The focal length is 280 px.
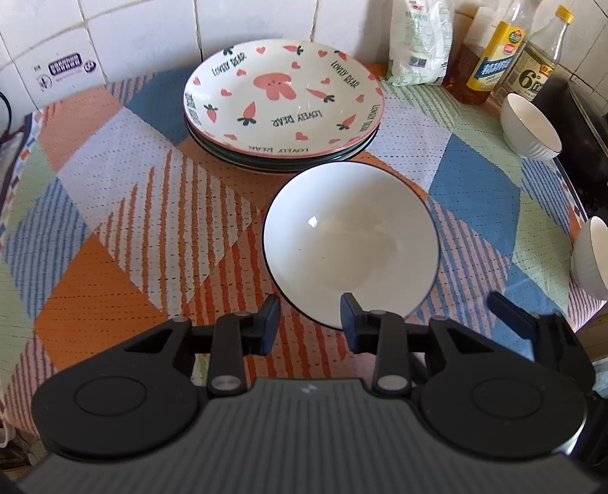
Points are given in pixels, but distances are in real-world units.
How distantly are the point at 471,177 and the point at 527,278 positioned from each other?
0.447 ft

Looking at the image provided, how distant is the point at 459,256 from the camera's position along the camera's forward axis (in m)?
0.246

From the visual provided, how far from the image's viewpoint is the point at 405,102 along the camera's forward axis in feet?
1.091

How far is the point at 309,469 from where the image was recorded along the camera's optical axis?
1.43 inches

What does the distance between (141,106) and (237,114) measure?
0.472 feet

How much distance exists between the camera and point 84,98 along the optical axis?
279 millimetres

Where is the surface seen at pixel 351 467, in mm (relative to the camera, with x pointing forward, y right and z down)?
(36, 8, 40)

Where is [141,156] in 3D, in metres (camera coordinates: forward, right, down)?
(0.254, -0.173, -0.082)

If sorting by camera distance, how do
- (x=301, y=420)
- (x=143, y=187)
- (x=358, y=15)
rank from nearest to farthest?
(x=301, y=420) < (x=143, y=187) < (x=358, y=15)

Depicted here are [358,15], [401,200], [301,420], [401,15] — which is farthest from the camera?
[358,15]

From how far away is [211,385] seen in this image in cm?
5.8

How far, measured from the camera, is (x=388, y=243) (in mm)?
193

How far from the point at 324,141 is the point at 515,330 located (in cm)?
23.1

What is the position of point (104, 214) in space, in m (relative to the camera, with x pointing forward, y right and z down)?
(0.224, -0.196, -0.019)

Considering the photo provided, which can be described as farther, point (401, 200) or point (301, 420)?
point (401, 200)

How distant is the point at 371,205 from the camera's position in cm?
19.5

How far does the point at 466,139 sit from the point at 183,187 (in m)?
0.347

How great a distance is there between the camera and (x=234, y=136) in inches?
9.52

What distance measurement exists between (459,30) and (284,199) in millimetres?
397

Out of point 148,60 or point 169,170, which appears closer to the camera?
point 169,170

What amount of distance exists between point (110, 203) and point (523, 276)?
44.0cm

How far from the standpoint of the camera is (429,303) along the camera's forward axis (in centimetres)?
22.4

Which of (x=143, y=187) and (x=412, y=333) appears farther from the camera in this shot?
(x=143, y=187)
